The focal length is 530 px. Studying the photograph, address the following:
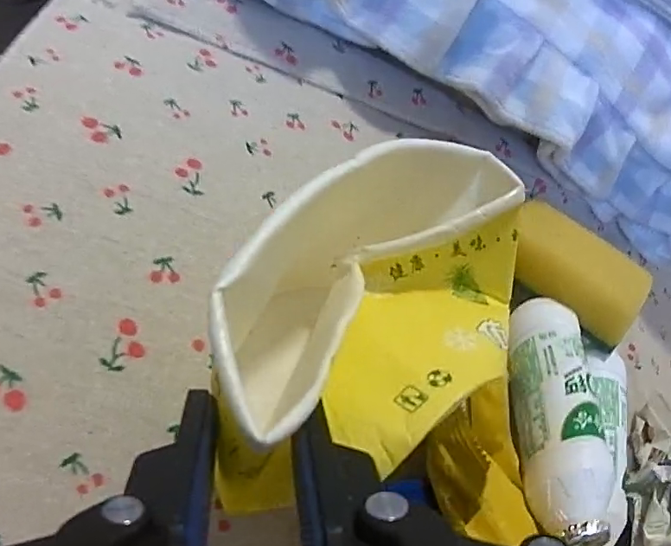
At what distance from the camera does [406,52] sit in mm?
267

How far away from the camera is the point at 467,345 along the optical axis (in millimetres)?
151

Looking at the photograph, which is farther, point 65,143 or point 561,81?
point 561,81

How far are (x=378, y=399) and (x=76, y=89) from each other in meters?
0.174

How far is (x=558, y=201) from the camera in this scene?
35.4cm

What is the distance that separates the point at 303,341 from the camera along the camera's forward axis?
121 millimetres

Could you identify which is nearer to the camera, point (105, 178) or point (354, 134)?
point (105, 178)

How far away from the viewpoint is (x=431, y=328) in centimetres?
15.2

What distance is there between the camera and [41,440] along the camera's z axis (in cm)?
12.7

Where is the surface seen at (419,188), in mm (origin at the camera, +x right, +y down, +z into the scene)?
(25, -25, 154)

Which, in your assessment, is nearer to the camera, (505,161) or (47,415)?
(47,415)

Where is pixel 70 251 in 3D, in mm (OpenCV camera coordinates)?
(-88, -7, 161)

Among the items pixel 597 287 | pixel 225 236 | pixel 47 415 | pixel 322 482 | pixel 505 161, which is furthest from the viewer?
pixel 505 161

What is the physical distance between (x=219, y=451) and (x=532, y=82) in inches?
9.98

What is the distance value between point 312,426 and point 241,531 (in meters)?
0.068

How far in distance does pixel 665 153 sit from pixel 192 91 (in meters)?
0.291

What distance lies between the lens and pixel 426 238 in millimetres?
155

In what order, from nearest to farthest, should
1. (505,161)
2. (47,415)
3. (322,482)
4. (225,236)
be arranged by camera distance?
(322,482)
(47,415)
(225,236)
(505,161)

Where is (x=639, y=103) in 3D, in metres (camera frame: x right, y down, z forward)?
(0.196, -0.104, 0.285)

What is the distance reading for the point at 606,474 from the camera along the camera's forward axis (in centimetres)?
16.3

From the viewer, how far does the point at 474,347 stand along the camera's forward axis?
15.2 centimetres

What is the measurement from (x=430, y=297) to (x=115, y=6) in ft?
0.710

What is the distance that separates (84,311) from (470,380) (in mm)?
118
